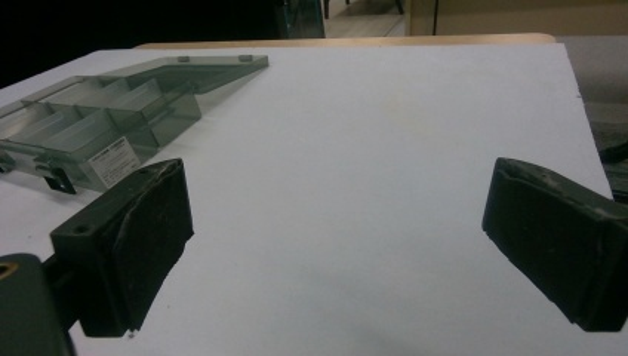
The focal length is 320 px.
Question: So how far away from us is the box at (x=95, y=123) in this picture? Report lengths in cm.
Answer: 29 centimeters

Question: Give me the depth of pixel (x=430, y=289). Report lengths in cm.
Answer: 15 centimeters

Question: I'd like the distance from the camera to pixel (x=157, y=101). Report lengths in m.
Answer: 0.28 meters

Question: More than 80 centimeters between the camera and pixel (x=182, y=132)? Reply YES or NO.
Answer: NO

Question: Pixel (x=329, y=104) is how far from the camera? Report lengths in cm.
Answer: 31 centimeters

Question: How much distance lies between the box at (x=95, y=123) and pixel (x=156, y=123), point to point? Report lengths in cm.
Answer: 5 centimeters

